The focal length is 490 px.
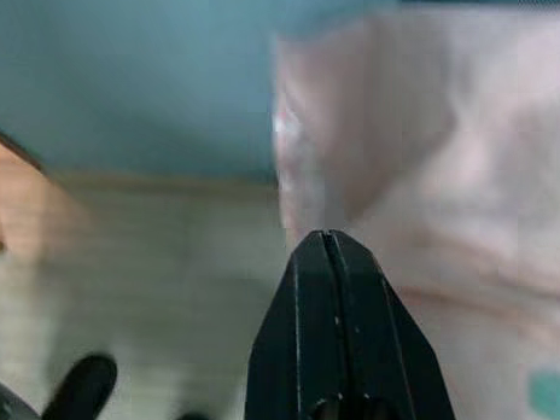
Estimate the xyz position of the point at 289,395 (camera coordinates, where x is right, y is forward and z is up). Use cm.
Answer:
(0.1, 6.8, -2.5)

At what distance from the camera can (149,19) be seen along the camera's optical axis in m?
0.35

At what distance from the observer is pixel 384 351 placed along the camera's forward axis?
0.240 ft

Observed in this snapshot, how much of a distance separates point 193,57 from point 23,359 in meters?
0.54

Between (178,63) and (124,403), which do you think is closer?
(178,63)

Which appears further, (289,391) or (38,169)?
(38,169)

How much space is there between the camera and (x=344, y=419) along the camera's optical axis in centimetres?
7.1

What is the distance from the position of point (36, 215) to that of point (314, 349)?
80.1cm

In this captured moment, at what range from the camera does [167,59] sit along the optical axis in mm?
402

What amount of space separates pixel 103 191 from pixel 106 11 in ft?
1.62

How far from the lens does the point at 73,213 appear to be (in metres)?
0.78

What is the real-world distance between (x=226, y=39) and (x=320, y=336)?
1.068 feet

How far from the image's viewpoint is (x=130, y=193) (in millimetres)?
803

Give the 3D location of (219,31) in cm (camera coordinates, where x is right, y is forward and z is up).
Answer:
(-4.5, 35.4, 13.1)

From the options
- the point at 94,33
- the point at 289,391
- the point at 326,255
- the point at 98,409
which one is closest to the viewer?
the point at 289,391

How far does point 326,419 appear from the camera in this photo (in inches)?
2.73

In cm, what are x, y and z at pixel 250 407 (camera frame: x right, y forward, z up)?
(-0.4, 7.0, -2.7)

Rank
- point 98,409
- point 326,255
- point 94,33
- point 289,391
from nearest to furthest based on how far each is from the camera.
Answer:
point 289,391, point 326,255, point 94,33, point 98,409

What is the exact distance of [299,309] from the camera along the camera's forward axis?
0.08 meters

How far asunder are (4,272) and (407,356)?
81.8 centimetres

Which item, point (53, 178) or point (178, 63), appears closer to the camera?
point (178, 63)

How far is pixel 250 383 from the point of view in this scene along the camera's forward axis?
0.241 feet

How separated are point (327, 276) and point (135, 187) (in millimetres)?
752
